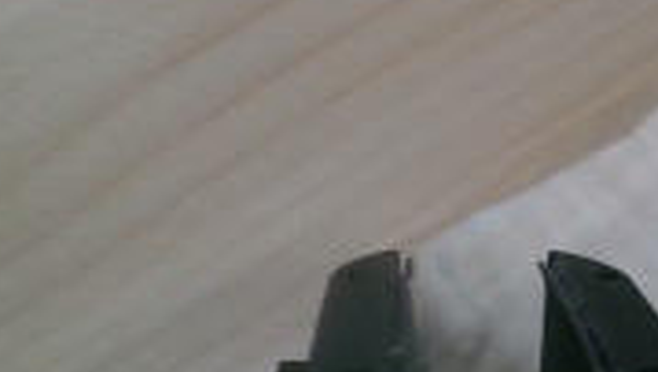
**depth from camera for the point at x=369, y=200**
12.7 cm.

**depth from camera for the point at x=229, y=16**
14.3 cm.

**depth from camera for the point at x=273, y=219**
12.3 cm.

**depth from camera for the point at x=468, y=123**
13.8 cm.

